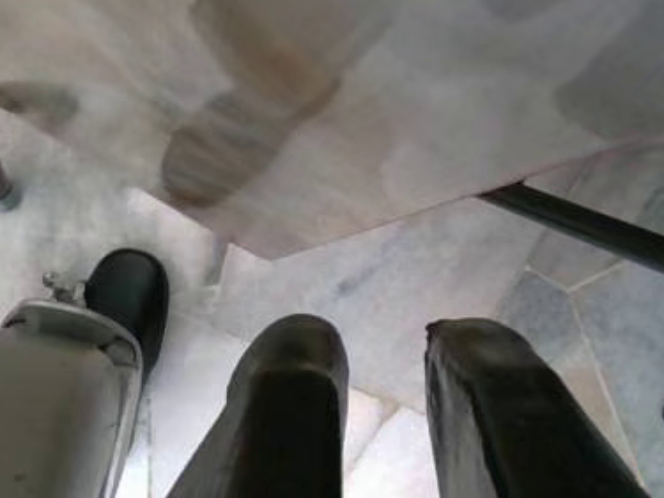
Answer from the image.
farther item, pixel column 259, row 397 vs pixel column 176, row 348: Pixel column 176, row 348
estimated 3D distance, pixel column 656, row 204 to pixel column 259, row 397: 71 cm
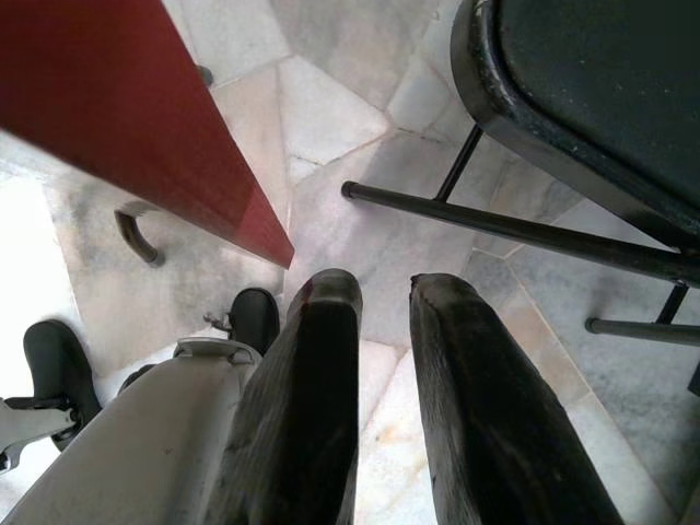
farther item, pixel column 524, row 373 vs pixel column 186, row 485: Pixel column 186, row 485
estimated 3D distance, pixel column 524, row 373 to pixel column 186, row 485: 15 cm
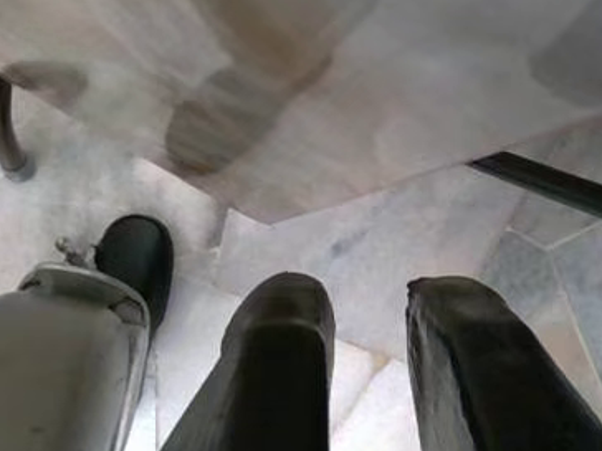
farther item, pixel column 248, row 190 vs pixel column 462, row 260: Pixel column 462, row 260
estimated 3D distance, pixel column 65, row 240 to pixel column 202, row 407: 59 cm
